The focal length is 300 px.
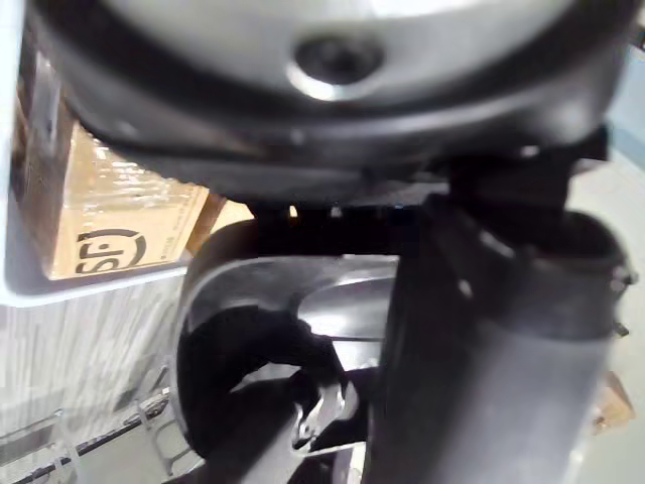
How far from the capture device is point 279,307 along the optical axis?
14.5cm

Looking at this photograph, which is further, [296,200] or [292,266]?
[292,266]

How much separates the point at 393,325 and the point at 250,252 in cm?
5.9

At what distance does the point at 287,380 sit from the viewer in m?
0.140

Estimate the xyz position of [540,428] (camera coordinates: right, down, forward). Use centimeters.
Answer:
(3.2, 2.7, 4.7)

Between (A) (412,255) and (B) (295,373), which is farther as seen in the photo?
(B) (295,373)

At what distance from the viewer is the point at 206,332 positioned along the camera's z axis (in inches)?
5.20

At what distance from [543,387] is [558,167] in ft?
0.112

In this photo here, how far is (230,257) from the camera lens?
0.340 ft

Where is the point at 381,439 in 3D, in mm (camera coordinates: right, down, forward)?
(11, 45, 75)

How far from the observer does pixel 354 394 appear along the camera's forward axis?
15.3 cm

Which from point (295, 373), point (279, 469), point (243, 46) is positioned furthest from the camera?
point (295, 373)

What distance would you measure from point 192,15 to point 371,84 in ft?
0.082

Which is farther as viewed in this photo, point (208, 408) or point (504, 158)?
point (208, 408)

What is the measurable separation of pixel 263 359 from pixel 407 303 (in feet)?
0.374

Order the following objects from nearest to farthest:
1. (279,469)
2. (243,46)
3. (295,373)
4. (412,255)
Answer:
(243,46), (412,255), (279,469), (295,373)

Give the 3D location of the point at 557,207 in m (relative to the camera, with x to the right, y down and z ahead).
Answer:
(0.035, -0.008, 0.048)

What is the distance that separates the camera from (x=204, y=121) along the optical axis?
45 mm

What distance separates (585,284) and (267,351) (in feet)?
0.457

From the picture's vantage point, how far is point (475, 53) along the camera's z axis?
0.040 metres

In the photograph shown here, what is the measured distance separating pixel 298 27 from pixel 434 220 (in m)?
0.036

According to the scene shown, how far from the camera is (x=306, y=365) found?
0.155 meters

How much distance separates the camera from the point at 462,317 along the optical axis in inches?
1.93
